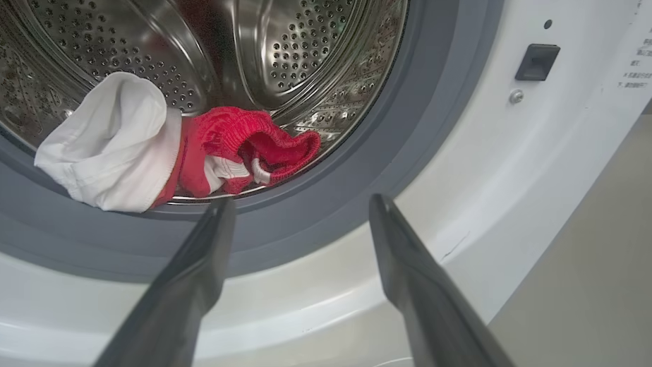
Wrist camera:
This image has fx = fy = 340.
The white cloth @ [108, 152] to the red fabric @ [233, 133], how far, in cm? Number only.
9.0
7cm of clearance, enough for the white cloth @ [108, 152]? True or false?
false
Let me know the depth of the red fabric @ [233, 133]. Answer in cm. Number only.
25.3
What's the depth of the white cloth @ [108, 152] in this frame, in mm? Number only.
244
